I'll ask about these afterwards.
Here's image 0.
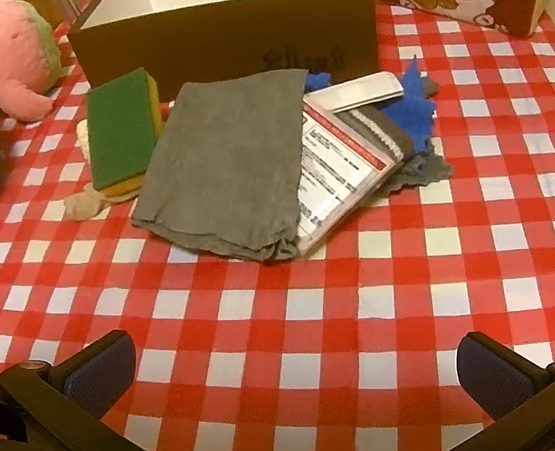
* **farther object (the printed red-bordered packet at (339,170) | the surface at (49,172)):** surface at (49,172)
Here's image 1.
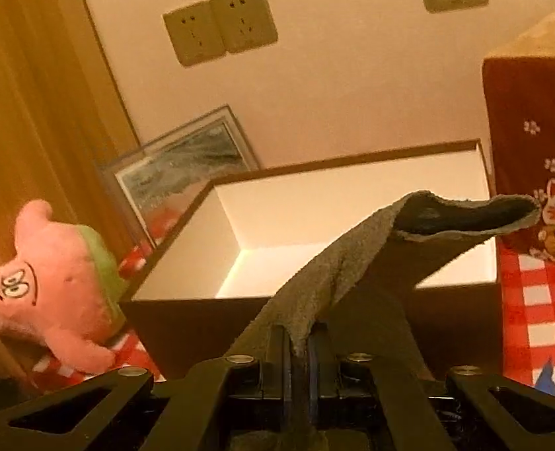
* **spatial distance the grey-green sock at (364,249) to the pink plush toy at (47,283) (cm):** 48.4
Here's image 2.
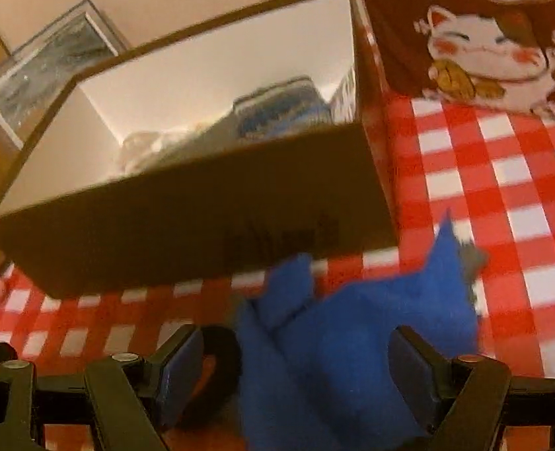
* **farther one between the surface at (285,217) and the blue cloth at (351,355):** surface at (285,217)
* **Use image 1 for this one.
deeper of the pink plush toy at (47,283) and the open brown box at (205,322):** pink plush toy
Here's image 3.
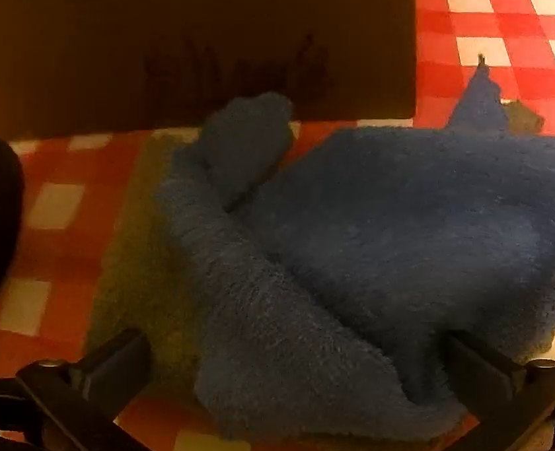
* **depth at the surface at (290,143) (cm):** 21.0
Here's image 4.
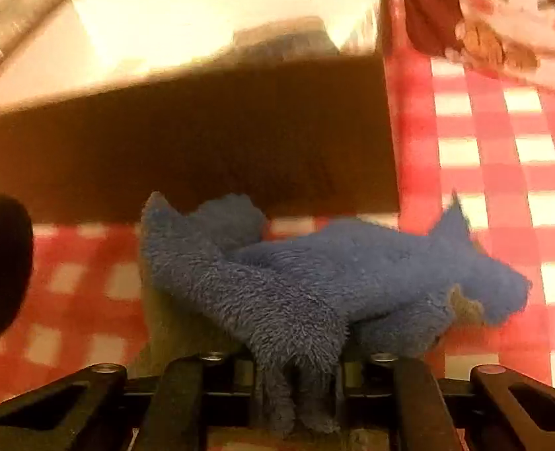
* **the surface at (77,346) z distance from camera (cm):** 29.8
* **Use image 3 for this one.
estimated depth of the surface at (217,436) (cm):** 15.8
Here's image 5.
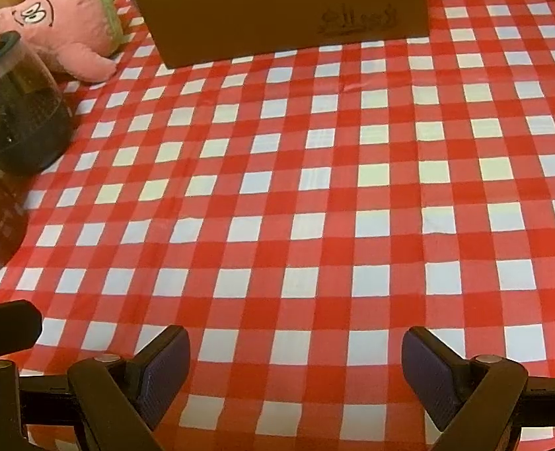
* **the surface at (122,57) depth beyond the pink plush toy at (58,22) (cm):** 10.1
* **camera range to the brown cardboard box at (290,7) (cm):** 52.8
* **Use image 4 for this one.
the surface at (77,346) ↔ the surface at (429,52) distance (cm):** 36.2
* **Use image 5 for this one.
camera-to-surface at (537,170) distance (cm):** 38.1
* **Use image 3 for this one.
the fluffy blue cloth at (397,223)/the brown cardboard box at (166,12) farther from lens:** brown cardboard box
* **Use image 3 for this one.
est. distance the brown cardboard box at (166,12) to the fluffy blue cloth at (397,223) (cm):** 12.8
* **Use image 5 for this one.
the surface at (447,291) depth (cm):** 33.7
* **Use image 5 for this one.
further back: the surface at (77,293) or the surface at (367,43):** surface at (367,43)
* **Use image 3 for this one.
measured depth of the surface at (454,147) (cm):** 14.8
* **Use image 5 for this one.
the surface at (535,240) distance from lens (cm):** 34.0
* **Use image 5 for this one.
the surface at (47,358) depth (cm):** 38.3
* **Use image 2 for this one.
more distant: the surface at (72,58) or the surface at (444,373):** surface at (72,58)
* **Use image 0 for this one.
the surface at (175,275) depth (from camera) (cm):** 40.7
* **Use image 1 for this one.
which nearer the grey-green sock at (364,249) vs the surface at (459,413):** surface at (459,413)
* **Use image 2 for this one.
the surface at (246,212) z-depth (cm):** 33.3
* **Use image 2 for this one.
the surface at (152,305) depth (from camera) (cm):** 40.4
